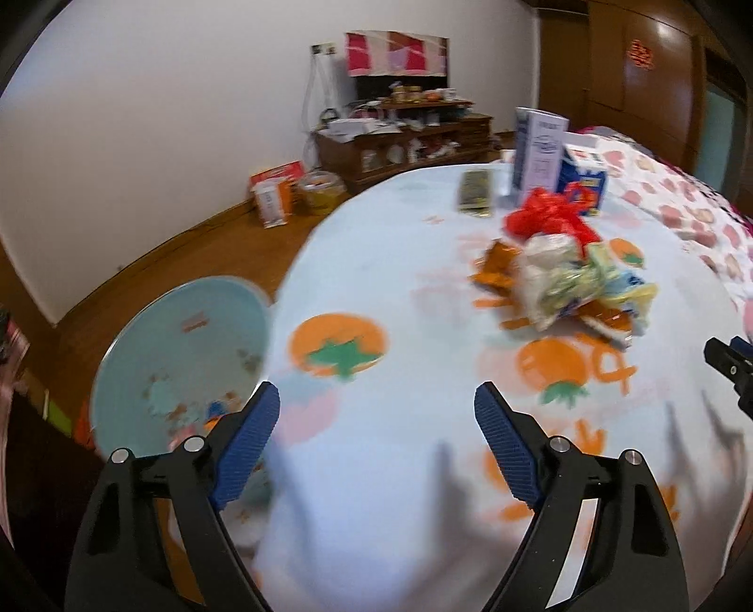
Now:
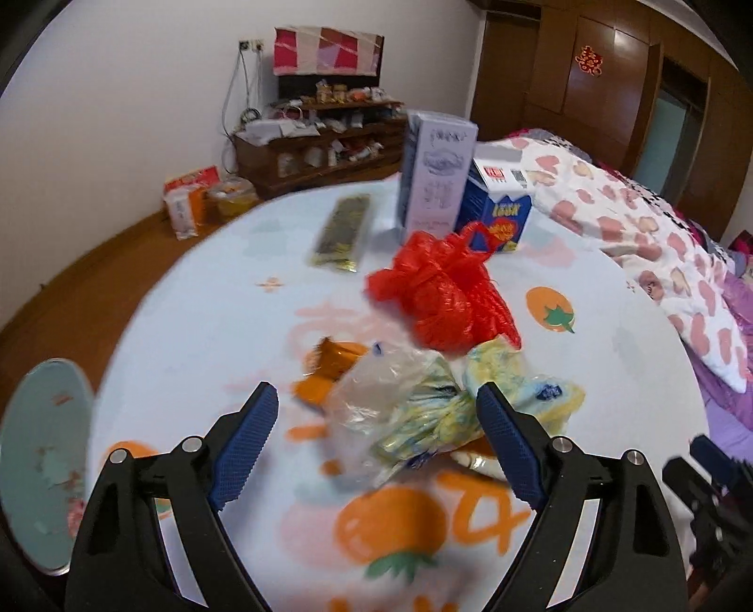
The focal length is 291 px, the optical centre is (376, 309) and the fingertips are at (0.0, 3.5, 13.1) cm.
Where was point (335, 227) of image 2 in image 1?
[470, 188]
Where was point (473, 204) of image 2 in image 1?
[566, 176]
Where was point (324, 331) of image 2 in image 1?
[482, 247]
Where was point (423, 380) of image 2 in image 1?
[567, 252]
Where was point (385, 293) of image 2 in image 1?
[519, 227]
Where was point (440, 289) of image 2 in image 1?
[559, 221]
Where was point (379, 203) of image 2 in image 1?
[495, 176]
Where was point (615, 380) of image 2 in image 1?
[678, 304]
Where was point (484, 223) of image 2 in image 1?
[578, 185]
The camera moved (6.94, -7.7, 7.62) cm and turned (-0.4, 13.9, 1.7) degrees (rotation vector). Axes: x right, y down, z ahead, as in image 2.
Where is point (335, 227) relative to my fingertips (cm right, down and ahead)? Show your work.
Same point in image 1: (470, 188)
Lens distortion: too large to triangulate
Estimated depth ≈ 27.9 cm
Right of the camera ≈ -4.0 cm
Down from the camera ≈ -8.1 cm
Offset = (right, down, depth) - fingertips = (-4.0, -8.1, 27.9) - (0.0, 3.5, 13.1) = (-4.0, -11.6, 14.8) cm
Between the fingers? no
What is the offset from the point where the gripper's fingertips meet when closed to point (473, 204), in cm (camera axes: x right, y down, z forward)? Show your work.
Same point in image 1: (566, 176)
Lens distortion: too large to triangulate
Estimated depth ≈ 25.5 cm
Right of the camera ≈ 9.3 cm
Down from the camera ≈ -10.1 cm
Offset = (right, down, depth) - fingertips = (9.3, -10.1, 25.5) - (0.0, 3.5, 13.1) = (9.3, -13.6, 12.4) cm
Between the fingers? no
